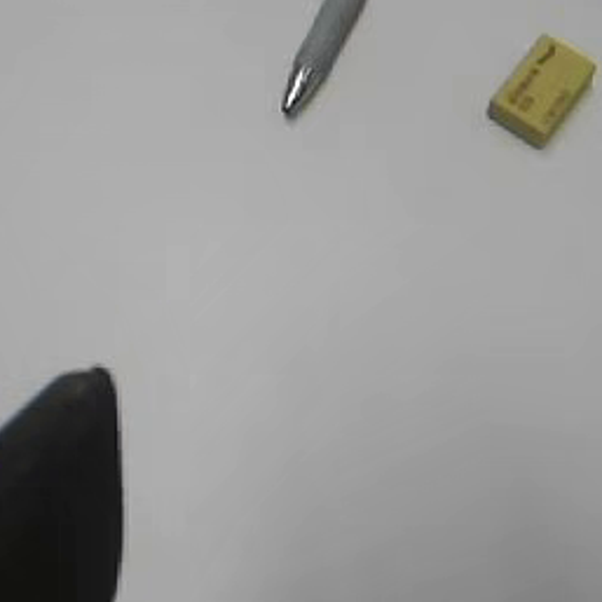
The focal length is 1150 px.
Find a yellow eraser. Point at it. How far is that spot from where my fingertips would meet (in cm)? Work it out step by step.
Where the fingertips would meet: pixel (361, 446), depth ≈ 12.0 cm
Yellow eraser: pixel (551, 80), depth ≈ 37.1 cm
Forward = object depth - fingertip depth = 37.1 - 12.0 = 25.1 cm
Right of the fingertips ≈ 6.6 cm
Down from the fingertips ≈ -5.2 cm
Straight-line distance = sqrt(forward^2 + right^2 + down^2) = sqrt(25.1^2 + 6.6^2 + (-5.2)^2) = 26.5 cm
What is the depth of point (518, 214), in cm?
36.1
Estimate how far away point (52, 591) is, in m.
0.098
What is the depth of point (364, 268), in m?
0.352
